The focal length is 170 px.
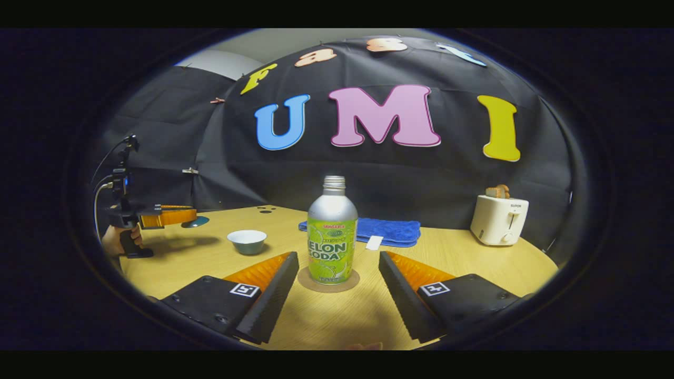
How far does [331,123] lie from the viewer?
1.767 ft

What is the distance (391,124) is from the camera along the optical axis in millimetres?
454

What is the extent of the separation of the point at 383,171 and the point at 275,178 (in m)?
0.435

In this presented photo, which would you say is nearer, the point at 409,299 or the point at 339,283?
the point at 409,299

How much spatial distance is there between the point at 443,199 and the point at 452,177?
8.4 cm

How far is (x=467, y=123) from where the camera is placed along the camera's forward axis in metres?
0.357

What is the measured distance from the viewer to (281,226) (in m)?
0.475

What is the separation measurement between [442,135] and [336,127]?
35.0cm

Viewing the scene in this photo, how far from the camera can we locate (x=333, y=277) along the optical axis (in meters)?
0.211

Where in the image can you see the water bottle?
[333, 231]

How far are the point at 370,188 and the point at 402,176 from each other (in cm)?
11.3

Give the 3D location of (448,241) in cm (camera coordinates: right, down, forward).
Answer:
(29.7, 14.5, 36.4)

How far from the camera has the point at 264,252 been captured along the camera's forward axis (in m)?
0.300

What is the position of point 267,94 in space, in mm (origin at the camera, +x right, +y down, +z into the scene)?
(-331, -525, 596)

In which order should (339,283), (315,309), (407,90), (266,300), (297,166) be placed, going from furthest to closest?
(297,166), (407,90), (339,283), (315,309), (266,300)

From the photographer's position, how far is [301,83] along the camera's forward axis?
540 millimetres

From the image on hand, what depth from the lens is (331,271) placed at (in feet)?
0.687
